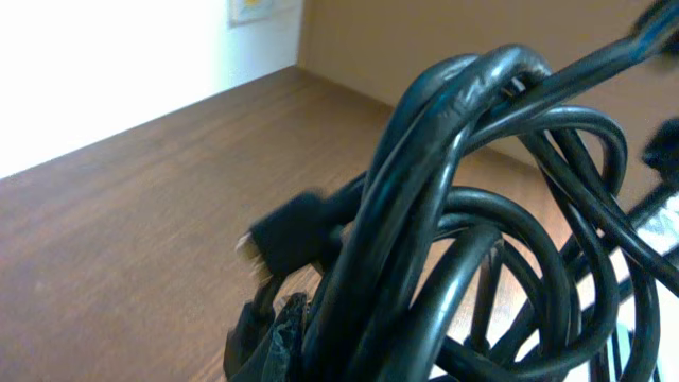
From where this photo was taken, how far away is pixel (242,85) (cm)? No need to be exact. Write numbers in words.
Seventy-seven centimetres.
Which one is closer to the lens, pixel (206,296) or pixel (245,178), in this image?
Pixel (206,296).
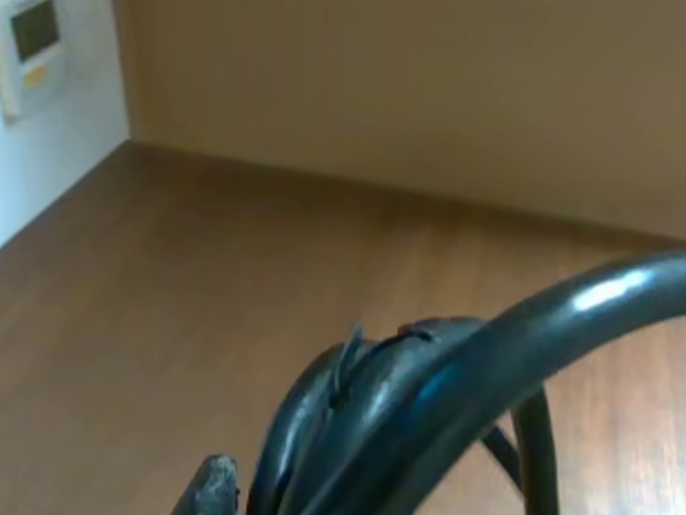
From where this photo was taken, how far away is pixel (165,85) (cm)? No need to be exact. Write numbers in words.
Ninety-seven centimetres.
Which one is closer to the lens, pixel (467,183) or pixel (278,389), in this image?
Pixel (278,389).
